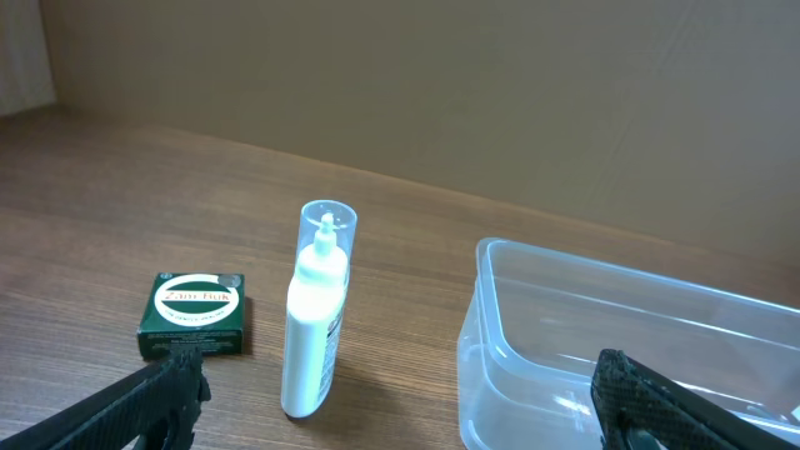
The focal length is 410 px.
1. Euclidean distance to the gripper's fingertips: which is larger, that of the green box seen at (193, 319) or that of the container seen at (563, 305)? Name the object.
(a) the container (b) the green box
a
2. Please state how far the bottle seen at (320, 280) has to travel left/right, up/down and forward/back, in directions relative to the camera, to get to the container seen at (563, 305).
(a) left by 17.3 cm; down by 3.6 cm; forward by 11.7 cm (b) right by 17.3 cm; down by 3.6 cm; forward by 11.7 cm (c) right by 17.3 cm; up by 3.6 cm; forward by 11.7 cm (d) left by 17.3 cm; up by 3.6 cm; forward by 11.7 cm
b
